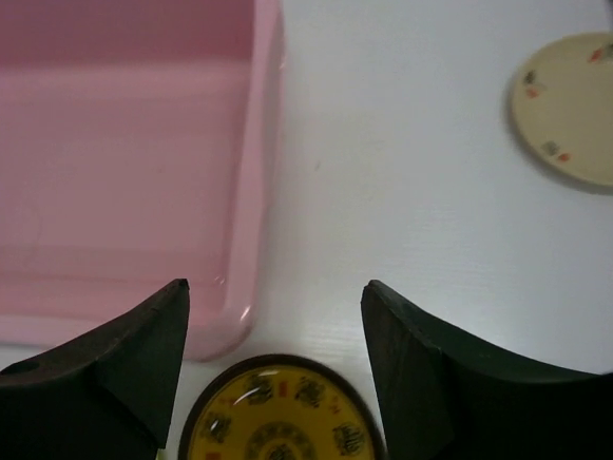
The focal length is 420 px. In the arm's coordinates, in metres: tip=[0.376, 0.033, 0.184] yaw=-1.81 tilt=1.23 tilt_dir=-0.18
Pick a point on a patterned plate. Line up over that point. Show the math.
Patterned plate: pixel (279, 416)
Spot straight below the gripper: (317, 342)
Error right in the image ~ -0.031 m
Error up in the image ~ -0.054 m
Image right, in the arm's axes = (cos(yaw), sin(yaw)) = (cos(-1.81), sin(-1.81)) = (-0.237, -0.972)
Image up, in the arm's axes = (-sin(yaw), cos(yaw)) = (0.972, -0.237)
Move = error right * image right + error up * image up = -0.031 * (-0.237, -0.972) + (-0.054) * (0.972, -0.237) = (-0.045, 0.043) m
New position = tip + move = (0.376, 0.033) + (-0.045, 0.043) = (0.331, 0.076) m
Length of the move = sqrt((-0.045)**2 + 0.043**2) = 0.062 m
Already lined up (within 0.02 m)? 0.062 >= 0.02, so no
